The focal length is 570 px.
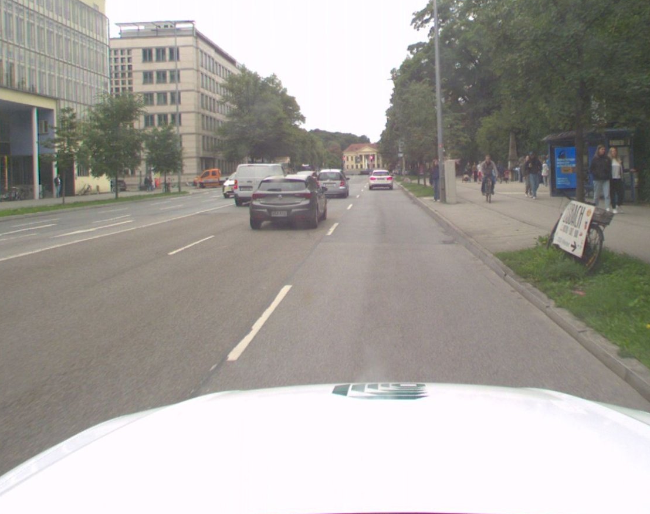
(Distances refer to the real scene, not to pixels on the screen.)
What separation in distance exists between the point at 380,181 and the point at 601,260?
109ft

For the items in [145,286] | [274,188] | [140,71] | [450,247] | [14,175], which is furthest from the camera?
[140,71]

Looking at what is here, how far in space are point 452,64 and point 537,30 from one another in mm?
54756

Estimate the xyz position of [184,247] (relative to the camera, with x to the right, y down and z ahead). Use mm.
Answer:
(-2733, -224, 11604)

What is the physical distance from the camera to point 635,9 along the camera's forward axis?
659 centimetres

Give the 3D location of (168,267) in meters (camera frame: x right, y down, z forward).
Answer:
(-2.42, 0.12, 9.26)

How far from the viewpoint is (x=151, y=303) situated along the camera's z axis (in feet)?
22.8

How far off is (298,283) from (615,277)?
13.0 feet

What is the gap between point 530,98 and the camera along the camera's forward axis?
7600 mm

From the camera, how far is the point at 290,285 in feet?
25.2

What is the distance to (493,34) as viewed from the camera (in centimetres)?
773

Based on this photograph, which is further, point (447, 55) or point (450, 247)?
point (447, 55)

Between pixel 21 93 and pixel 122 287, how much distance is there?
40373mm

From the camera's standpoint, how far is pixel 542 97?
7812 mm

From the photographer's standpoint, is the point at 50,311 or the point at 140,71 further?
the point at 140,71

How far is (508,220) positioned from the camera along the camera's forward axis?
44.9ft

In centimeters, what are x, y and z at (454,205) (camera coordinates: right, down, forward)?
(457, -180, 1960)

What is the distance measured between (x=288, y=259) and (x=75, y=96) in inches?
1802

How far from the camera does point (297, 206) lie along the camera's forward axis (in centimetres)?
1421

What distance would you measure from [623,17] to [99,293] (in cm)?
790

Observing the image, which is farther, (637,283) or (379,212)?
(379,212)

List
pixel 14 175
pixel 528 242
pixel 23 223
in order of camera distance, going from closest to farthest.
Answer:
1. pixel 528 242
2. pixel 23 223
3. pixel 14 175

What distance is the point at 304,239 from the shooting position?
12491 millimetres
